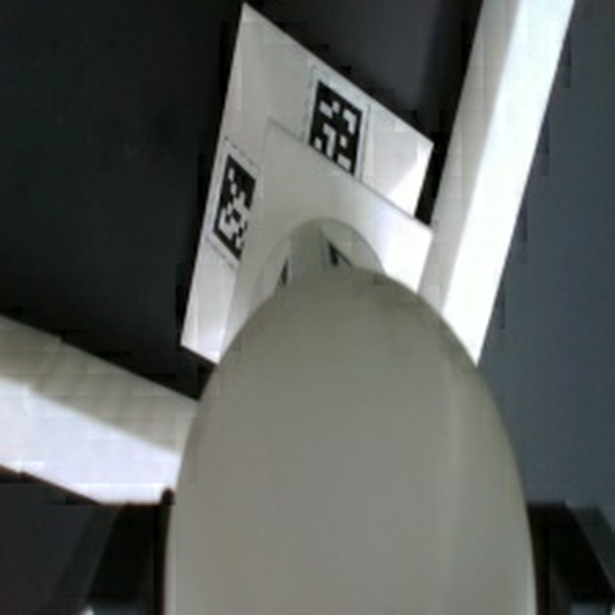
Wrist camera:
Distance between the surface at <569, 451> and the surface at <12, 341> please
[A] 271 mm [B] 129 mm
A
Distance between the surface at <251, 34> and the surface at <155, 391> please
[A] 53 mm [B] 331 mm [C] 180 mm [D] 98 mm
D
Distance between the surface at <34, 275> and the surface at <492, 355> please
[A] 1921 mm [B] 446 mm [C] 215 mm [D] 926 mm
C
